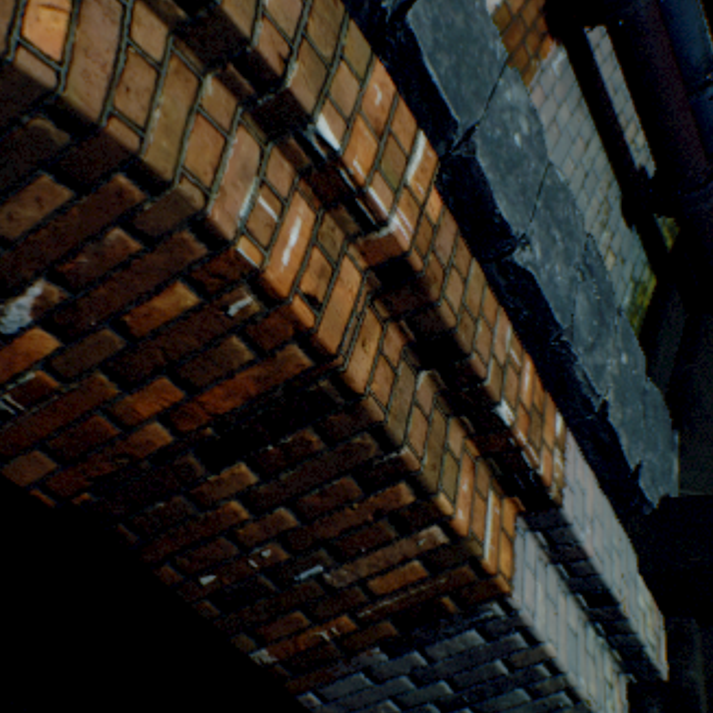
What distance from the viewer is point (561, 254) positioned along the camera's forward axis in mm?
2547

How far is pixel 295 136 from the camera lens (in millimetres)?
1497

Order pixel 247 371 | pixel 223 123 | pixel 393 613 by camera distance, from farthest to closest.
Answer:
pixel 393 613, pixel 247 371, pixel 223 123

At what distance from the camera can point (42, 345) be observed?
1.44m

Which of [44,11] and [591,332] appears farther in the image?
[591,332]

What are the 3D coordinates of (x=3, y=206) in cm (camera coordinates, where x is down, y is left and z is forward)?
(-26, 61, 119)

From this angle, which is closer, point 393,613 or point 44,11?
point 44,11

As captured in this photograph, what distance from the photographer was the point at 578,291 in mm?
2627

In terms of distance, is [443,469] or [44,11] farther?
[443,469]

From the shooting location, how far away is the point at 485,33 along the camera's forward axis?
235 centimetres

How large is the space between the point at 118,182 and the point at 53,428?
0.68m

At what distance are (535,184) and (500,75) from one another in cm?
37

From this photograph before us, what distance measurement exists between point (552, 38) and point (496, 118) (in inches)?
52.8

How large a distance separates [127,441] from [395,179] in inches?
35.5

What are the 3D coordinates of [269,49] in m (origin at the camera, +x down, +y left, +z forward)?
(-0.59, 0.17, 1.37)

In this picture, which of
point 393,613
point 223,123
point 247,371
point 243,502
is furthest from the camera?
point 393,613

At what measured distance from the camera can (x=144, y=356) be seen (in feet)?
4.93

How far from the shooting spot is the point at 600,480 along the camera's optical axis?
2.87 m

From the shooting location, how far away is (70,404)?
5.12ft

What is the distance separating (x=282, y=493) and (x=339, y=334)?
0.50m

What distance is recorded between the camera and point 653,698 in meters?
2.68

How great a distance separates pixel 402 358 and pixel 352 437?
287 mm

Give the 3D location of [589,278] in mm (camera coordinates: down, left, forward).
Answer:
(-296, -897, 2769)
